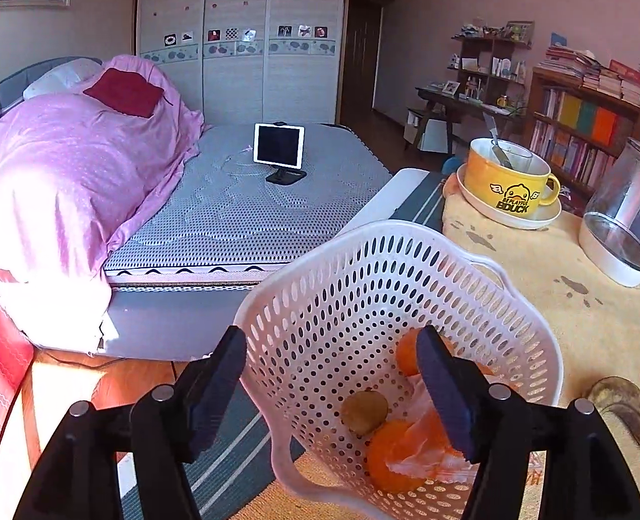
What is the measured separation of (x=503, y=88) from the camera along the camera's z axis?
1814 millimetres

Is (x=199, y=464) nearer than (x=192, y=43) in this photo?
Yes

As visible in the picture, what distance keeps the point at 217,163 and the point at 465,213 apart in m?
1.31

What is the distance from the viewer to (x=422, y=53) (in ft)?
9.96

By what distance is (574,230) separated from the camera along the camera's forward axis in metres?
0.37

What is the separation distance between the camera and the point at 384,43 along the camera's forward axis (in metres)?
4.17

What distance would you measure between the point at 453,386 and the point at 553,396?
0.378 ft

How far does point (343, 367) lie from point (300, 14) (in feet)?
11.70

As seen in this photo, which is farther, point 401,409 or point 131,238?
point 131,238

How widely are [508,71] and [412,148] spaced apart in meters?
1.49

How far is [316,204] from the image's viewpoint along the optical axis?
3.596 ft

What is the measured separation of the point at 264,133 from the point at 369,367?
45.58 inches

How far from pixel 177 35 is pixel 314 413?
3757 mm

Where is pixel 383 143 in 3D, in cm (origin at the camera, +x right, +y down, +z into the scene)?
(69.0, -127.6, 320.7)

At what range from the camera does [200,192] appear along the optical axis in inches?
45.17

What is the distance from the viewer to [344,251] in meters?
0.19

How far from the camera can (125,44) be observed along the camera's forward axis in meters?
2.23

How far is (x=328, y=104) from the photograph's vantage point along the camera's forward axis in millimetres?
3187

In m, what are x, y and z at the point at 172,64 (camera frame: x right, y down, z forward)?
(-1.653, -2.141, 2.658)

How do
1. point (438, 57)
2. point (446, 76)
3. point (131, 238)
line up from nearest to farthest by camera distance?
point (131, 238)
point (446, 76)
point (438, 57)

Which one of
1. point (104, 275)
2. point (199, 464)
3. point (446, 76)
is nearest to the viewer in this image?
point (199, 464)

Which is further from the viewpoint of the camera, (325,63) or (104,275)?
(325,63)

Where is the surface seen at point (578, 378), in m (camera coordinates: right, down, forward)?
(0.226, 0.107, 0.188)
